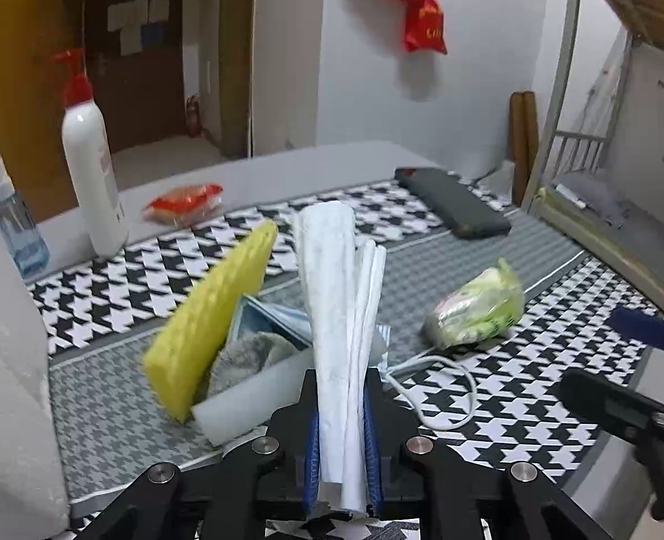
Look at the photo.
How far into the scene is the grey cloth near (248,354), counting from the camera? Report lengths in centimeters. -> Roughly 16.3 centimeters.
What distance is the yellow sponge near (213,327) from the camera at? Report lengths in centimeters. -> About 15.7 centimeters from the camera.
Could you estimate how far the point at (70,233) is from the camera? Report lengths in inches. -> Maybe 12.5 inches.
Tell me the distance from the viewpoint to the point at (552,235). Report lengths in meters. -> About 0.359 meters.
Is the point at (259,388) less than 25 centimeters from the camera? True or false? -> true
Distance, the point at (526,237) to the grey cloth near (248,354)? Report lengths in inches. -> Approximately 13.1 inches.
